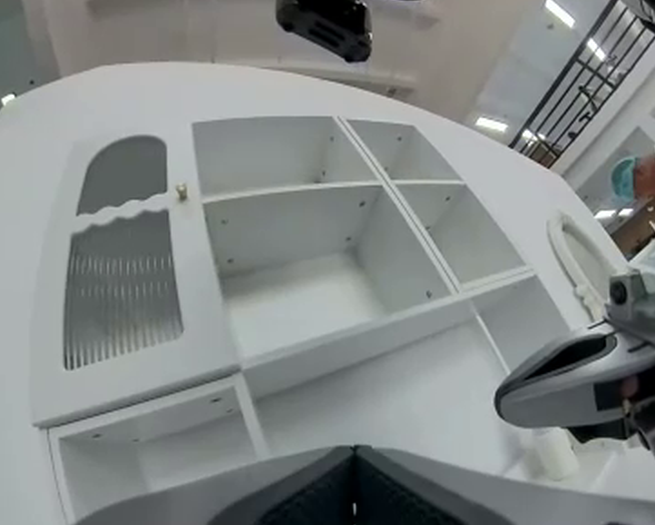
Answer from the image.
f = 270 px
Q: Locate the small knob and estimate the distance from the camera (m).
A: <182, 191>, 0.462 meters
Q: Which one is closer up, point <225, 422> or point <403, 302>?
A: point <225, 422>
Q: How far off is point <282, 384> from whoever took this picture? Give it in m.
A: approx. 0.494 meters
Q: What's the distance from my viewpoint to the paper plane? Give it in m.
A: I can't tell, because I don't see any paper plane.
